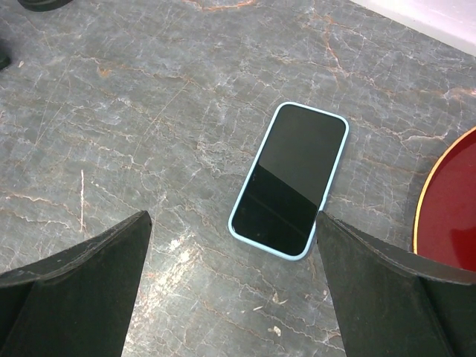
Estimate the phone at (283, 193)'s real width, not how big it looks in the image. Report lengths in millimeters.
75 millimeters

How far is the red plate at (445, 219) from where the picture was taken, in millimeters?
About 251 millimeters.

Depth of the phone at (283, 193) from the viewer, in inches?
The camera is 10.6 inches from the phone at (283, 193).

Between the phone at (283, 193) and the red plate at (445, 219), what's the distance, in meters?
It's about 0.141 meters.

